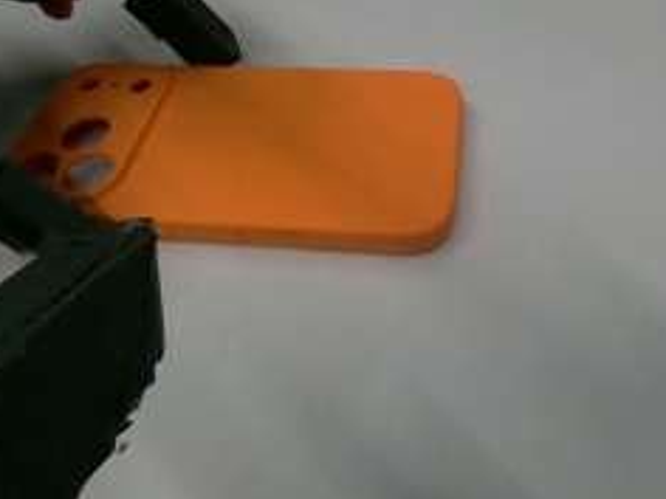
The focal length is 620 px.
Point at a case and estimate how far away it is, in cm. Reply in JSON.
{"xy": [266, 156], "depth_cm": 20.1}
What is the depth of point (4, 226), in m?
0.170
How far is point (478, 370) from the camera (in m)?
0.160
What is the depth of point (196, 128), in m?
0.211
